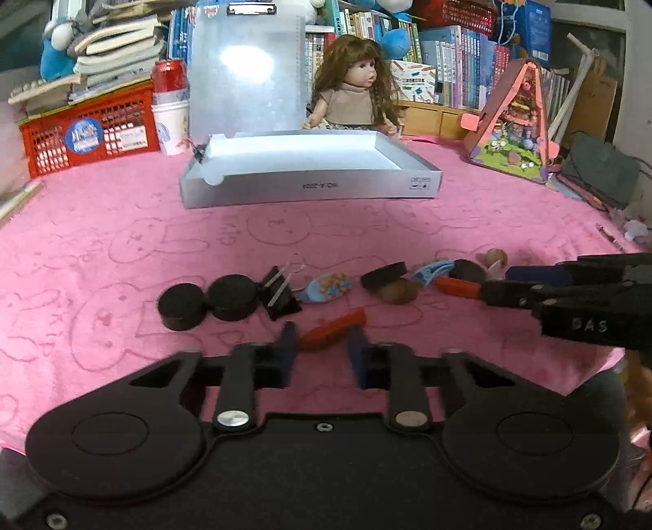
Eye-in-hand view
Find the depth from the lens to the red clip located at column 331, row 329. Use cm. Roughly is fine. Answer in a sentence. The red clip located at column 331, row 329 lies at roughly 17 cm from the camera.
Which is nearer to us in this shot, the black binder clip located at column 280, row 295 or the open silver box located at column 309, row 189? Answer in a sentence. Between the black binder clip located at column 280, row 295 and the open silver box located at column 309, row 189, the one that comes first in depth is the black binder clip.
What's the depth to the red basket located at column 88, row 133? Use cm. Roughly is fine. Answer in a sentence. The red basket located at column 88, row 133 has a depth from the camera of 46 cm.
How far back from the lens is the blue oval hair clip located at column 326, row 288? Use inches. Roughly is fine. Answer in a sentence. The distance from the camera to the blue oval hair clip located at column 326, row 288 is 8 in.
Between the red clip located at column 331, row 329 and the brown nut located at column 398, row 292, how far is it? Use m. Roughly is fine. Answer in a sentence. The actual distance between the brown nut located at column 398, row 292 and the red clip located at column 331, row 329 is close to 0.05 m.
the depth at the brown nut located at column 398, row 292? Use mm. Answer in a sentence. The distance from the camera to the brown nut located at column 398, row 292 is 195 mm.
